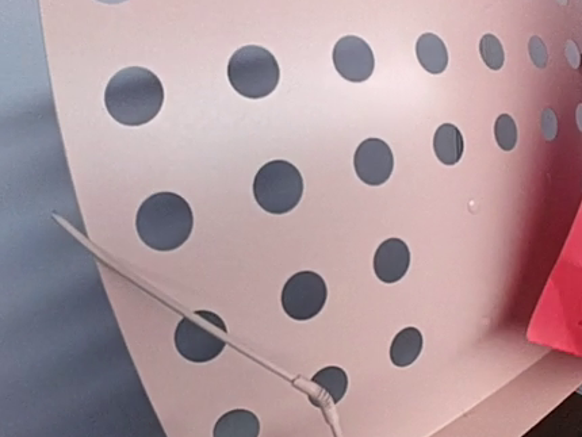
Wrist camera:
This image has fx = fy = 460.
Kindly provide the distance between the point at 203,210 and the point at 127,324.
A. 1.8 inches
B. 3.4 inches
A
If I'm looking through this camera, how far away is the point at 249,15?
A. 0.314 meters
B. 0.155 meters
B
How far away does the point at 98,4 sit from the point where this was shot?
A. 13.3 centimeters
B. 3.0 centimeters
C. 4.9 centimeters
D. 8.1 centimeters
A
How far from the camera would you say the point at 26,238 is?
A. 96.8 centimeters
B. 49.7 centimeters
B
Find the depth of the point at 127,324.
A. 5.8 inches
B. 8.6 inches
A
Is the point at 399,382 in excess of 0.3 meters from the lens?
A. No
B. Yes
A
